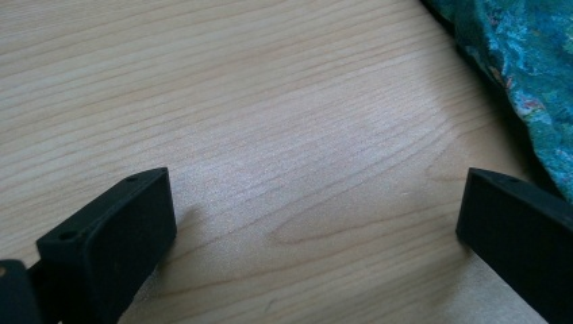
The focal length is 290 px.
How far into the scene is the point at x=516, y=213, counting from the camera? 0.065 m
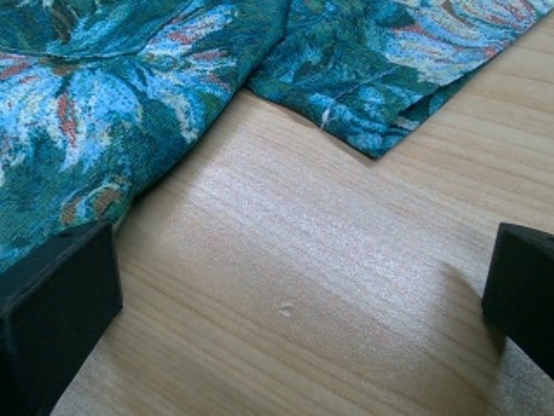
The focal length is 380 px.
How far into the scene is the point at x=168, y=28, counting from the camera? 0.133 m
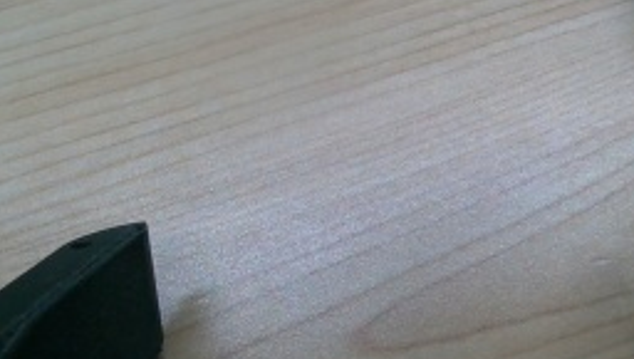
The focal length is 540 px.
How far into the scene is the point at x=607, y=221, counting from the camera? 0.101 m
